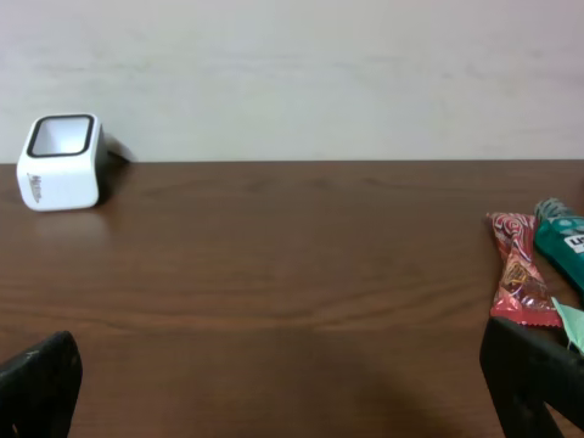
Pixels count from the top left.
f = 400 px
From the fingertips, the distance to the teal mouthwash bottle comes to 39.9 centimetres.
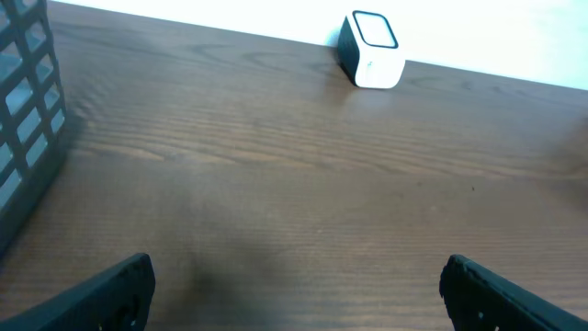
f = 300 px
From the fingertips, the distance to the grey basket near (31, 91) comes to 21.6 centimetres.
